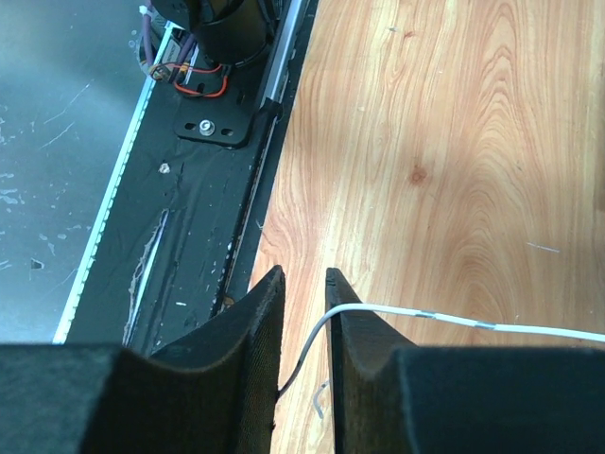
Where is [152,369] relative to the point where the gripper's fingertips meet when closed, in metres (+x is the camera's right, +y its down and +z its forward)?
(-0.017, -0.004, -0.107)

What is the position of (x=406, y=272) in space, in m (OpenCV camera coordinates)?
(0.078, 0.034, 0.303)

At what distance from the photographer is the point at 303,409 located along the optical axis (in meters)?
0.295

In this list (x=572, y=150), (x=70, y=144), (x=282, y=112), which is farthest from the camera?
(x=70, y=144)

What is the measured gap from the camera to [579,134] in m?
0.300

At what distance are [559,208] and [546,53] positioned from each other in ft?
0.435

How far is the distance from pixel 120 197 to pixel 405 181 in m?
0.246

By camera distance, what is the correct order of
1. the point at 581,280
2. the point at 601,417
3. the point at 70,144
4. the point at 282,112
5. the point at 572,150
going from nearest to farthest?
the point at 601,417, the point at 581,280, the point at 572,150, the point at 282,112, the point at 70,144

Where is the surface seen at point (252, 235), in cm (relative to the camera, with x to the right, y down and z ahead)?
(-4.1, 0.7, 33.9)

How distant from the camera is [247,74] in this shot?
0.362m

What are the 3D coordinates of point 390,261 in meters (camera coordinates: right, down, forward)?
(0.068, 0.026, 0.308)

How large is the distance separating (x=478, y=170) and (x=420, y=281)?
0.099m

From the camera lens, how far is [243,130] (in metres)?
0.350

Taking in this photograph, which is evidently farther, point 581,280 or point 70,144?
point 70,144

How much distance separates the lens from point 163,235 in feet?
1.145

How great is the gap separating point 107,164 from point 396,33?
0.936 ft

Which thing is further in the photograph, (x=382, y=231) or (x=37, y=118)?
(x=37, y=118)

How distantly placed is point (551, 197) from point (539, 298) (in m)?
0.077

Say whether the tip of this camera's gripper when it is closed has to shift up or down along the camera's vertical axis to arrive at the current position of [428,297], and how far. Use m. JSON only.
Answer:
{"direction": "down", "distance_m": 0.033}

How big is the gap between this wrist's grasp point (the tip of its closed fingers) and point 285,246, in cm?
17.9

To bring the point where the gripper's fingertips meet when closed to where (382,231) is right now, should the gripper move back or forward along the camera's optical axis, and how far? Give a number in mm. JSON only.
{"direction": "forward", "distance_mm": 165}

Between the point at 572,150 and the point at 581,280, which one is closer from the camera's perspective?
the point at 581,280

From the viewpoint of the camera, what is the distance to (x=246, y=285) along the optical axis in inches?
12.98

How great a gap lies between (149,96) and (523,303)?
365 millimetres

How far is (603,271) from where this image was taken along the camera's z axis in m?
0.275

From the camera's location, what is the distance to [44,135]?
399 mm

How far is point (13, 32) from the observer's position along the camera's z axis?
0.441 m
